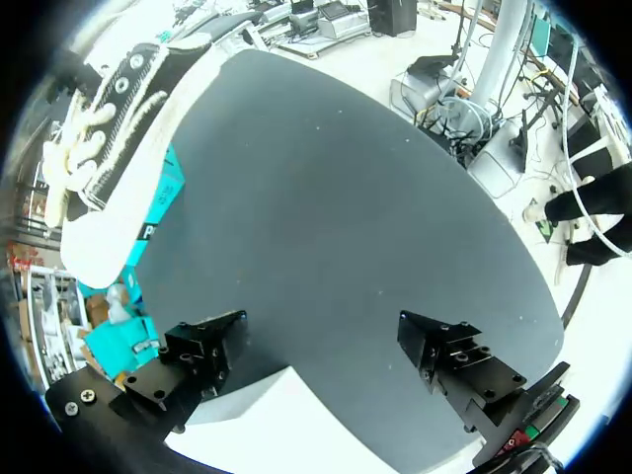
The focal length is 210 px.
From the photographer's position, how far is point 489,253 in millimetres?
225

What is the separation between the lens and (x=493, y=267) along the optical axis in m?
0.221

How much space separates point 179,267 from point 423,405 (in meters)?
0.495

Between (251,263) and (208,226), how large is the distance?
0.118m

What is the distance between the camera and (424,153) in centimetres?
26.6

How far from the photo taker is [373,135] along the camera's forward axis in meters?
0.288

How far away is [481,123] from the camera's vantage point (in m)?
0.608

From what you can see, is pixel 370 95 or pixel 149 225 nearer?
pixel 149 225

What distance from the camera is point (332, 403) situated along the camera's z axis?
0.245m

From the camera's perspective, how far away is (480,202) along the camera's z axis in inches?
9.32

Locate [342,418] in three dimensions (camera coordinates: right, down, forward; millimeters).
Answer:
(31, 271, 237)

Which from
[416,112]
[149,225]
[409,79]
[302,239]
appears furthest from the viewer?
[416,112]

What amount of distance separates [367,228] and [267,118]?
11.23 inches

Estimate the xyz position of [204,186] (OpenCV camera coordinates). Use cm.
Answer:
(-23.1, -11.1, 35.5)

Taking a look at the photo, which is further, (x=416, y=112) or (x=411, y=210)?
(x=416, y=112)

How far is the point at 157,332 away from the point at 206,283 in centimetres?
23.9

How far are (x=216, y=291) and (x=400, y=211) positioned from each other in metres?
0.313

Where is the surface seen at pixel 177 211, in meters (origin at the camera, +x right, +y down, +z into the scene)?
(-0.312, -0.066, 0.369)

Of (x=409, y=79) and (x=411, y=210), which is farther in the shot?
(x=409, y=79)

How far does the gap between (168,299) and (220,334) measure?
15.88 inches

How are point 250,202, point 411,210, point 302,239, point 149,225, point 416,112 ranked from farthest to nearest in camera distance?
point 416,112 > point 149,225 > point 250,202 > point 302,239 > point 411,210

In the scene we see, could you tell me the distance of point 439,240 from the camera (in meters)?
0.246

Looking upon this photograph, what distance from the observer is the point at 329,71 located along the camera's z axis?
124.2 centimetres
